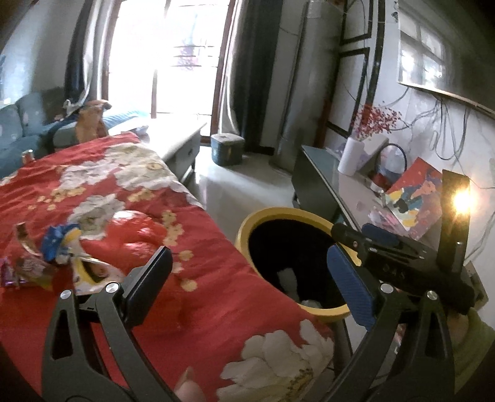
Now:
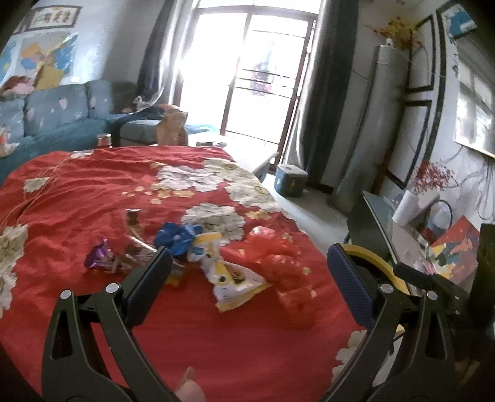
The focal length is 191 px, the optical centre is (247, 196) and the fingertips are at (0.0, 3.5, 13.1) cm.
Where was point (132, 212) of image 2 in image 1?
[19, 226]
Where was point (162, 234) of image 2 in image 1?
[44, 241]
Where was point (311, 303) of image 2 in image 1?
[177, 301]
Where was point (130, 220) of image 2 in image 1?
[19, 234]
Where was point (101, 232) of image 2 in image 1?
[10, 251]
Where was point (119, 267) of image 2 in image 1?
[20, 282]
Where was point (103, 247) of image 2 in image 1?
[6, 266]
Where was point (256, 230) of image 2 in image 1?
[114, 217]
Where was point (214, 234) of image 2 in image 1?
[77, 230]
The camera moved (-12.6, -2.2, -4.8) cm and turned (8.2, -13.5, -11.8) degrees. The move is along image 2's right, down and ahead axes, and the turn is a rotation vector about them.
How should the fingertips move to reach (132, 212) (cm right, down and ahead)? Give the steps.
In image 1: (19, 226)
Lens distortion: too large to triangulate
Depth ~ 22.2 cm
Right of the camera ~ -15.4 cm
Down from the camera ~ 2.2 cm
From the fingertips = (right, down, depth) - fingertips = (-15.4, 2.2, 22.2) - (0.0, 3.5, 13.1) = (-15.4, -1.3, 9.1) cm
If I closed now, would that point be between the fingertips? no
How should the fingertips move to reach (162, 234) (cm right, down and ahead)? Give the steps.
In image 1: (44, 241)
Lens distortion: too large to triangulate
Depth ~ 24.1 cm
Right of the camera ~ -11.7 cm
Down from the camera ~ 5.2 cm
From the fingertips = (right, down, depth) - fingertips = (-11.7, 5.2, 24.1) - (0.0, 3.5, 13.1) = (-11.7, 1.7, 11.0) cm
If I closed now, would that point be between the fingertips? no
